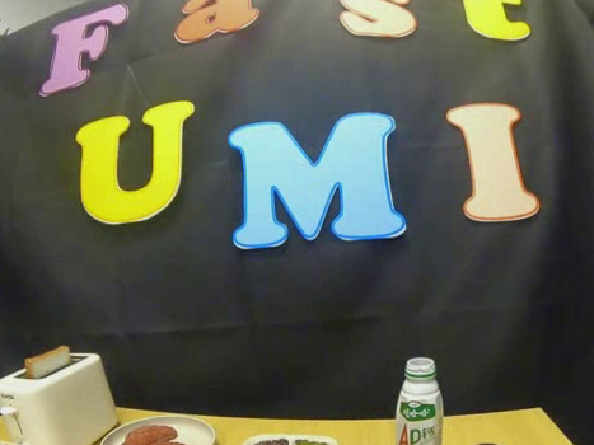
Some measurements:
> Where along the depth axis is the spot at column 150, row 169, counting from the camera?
Roughly 87.0 cm
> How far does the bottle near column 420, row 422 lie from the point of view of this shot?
Roughly 42.3 cm
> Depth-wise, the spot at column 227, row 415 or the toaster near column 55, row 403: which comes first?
The toaster near column 55, row 403
